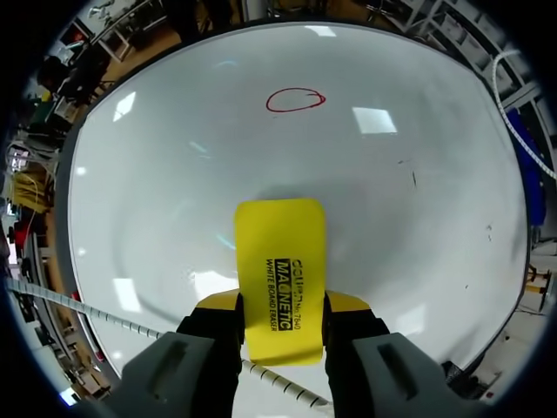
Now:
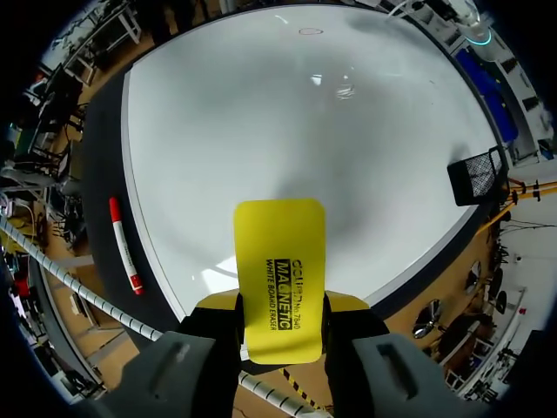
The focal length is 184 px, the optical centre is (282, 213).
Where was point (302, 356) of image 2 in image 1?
moved
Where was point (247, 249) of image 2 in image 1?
moved
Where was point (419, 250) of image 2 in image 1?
out of view
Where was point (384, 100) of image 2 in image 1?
hidden
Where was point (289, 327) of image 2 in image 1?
moved
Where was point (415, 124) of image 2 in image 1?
hidden
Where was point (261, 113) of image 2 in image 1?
[157, 316]
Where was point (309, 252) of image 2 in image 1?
moved
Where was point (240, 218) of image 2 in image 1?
moved
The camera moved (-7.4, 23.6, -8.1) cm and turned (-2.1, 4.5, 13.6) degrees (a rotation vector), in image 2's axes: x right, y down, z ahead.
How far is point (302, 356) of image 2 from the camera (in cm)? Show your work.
Same point in image 1: it moved, so can't triangulate
Estimated depth ≈ 8.9 cm
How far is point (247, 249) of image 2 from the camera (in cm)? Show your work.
Same point in image 1: it moved, so can't triangulate
Estimated depth ≈ 9.3 cm
